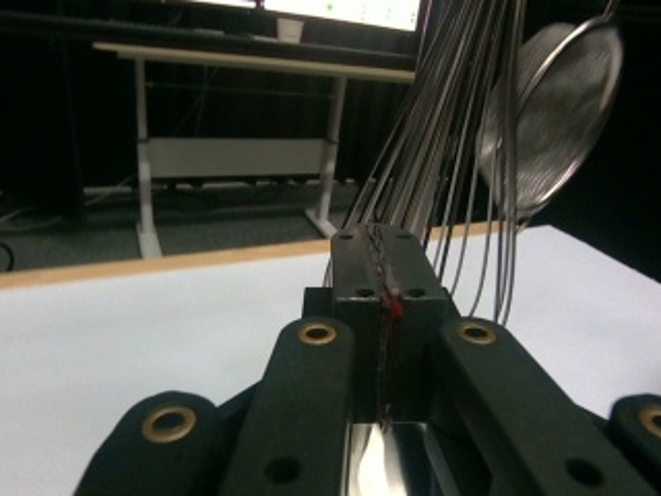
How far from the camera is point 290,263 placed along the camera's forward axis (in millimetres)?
489

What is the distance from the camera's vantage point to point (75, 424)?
0.901 ft

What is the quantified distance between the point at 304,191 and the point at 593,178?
1341 millimetres

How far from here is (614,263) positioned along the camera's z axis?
0.621 metres

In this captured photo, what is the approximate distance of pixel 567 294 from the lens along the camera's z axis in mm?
518

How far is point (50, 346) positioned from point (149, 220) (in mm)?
1467

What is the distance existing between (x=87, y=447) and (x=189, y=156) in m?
1.494

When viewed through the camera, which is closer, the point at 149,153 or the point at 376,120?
the point at 149,153

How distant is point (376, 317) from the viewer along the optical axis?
0.083m

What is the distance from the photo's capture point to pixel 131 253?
1.638 metres

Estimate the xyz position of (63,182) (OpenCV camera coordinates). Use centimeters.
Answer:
(-91.3, -22.2, 151.8)

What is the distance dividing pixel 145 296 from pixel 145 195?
54.13 inches

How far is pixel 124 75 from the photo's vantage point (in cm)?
175.1

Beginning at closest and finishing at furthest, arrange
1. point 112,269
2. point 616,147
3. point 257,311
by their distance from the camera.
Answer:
point 257,311 → point 112,269 → point 616,147

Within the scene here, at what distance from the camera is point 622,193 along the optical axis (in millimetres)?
1250

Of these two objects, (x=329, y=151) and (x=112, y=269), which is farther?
(x=329, y=151)

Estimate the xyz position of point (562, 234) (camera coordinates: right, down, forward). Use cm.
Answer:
(35.6, -2.0, 68.6)

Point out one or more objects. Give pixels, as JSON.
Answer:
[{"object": "strainer", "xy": [550, 114]}]
